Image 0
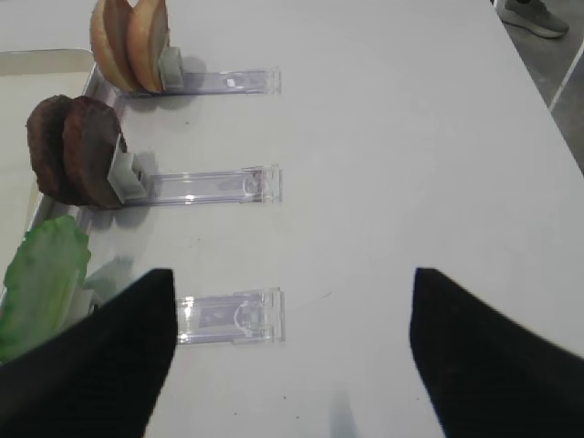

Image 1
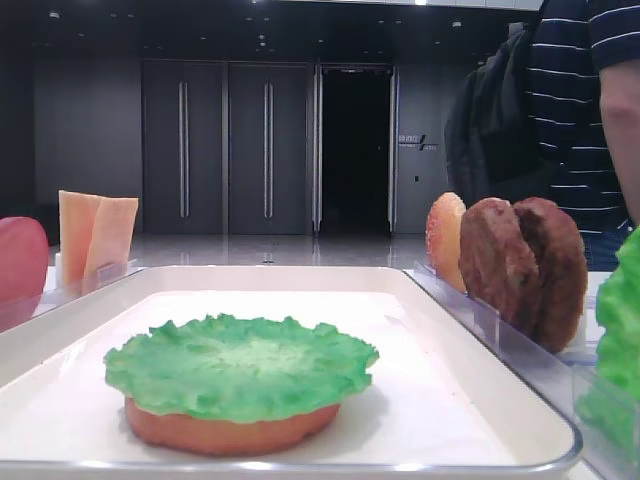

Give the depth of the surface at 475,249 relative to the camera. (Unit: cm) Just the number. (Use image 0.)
36.2

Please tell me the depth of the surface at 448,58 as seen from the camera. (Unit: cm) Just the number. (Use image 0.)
51.3

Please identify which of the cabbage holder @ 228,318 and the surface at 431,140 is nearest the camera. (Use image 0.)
cabbage holder @ 228,318

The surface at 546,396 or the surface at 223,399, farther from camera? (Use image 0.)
surface at 223,399

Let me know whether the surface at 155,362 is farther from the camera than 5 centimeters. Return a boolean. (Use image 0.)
true

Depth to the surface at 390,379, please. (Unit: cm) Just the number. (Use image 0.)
30.3

